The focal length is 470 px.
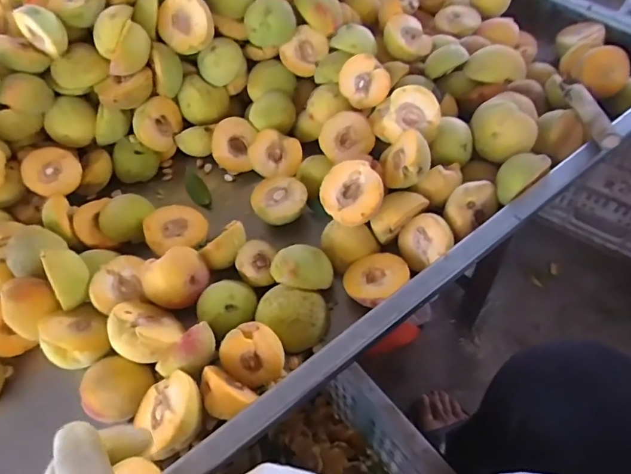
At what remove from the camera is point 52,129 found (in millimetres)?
541

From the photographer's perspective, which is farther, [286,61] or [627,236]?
[627,236]

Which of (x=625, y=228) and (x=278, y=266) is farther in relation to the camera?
(x=625, y=228)

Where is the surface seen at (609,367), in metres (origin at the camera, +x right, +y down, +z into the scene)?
(0.216, 0.096, 0.341)

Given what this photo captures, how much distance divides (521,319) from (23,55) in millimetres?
889

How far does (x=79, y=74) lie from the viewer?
531mm

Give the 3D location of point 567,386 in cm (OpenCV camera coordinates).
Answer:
(20.2, 12.0, 37.2)

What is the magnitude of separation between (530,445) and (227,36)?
538 millimetres

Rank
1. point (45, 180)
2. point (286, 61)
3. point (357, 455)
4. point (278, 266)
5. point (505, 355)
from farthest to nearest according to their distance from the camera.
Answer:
point (505, 355) → point (357, 455) → point (286, 61) → point (45, 180) → point (278, 266)

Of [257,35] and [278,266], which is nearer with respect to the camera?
[278,266]

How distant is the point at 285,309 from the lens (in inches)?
16.42

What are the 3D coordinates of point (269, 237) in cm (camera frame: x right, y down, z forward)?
(-5.4, 0.0, 55.3)

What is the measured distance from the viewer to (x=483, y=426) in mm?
440

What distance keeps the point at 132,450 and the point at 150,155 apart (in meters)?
0.367

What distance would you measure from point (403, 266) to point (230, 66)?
1.047 ft

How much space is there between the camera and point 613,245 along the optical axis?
3.052 ft

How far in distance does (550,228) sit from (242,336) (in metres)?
0.811

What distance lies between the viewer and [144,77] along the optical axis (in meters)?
0.533

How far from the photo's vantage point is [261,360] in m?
0.394

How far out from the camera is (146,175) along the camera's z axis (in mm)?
576

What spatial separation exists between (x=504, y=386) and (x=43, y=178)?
0.510m

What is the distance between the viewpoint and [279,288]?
0.425 m

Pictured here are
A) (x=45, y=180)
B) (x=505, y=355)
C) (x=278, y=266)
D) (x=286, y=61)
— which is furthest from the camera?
(x=505, y=355)
